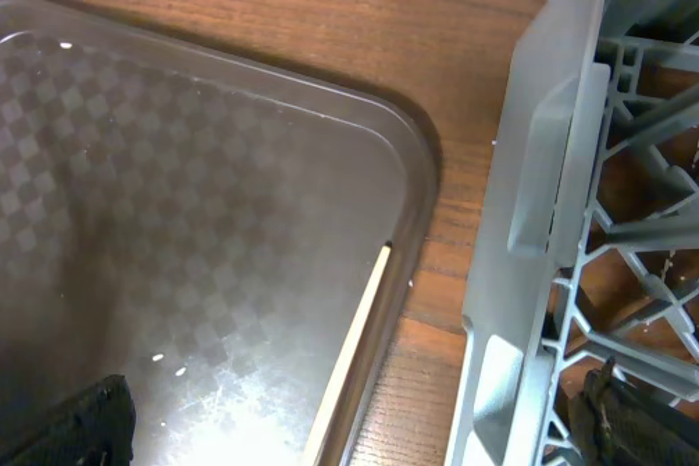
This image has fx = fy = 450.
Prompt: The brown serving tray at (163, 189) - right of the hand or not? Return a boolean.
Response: false

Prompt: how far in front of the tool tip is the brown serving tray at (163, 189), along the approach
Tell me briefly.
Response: The brown serving tray at (163, 189): 174 mm.

